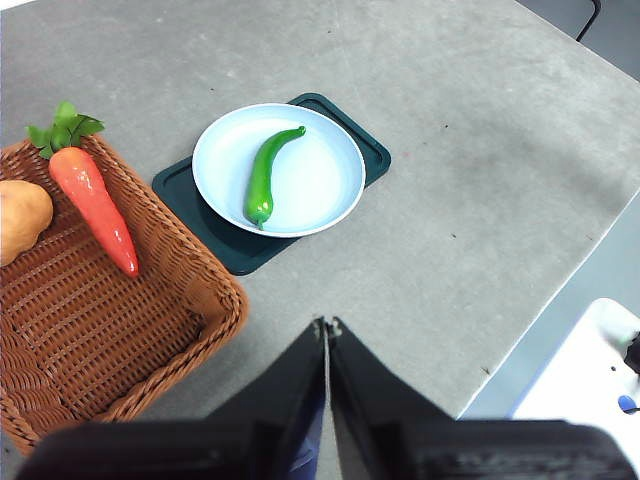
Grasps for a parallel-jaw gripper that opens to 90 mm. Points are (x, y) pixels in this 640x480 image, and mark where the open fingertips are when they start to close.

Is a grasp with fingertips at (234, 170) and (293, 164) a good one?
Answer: Yes

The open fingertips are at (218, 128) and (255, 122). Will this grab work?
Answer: No

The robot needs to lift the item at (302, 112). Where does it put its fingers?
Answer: [[244, 169], [280, 174]]

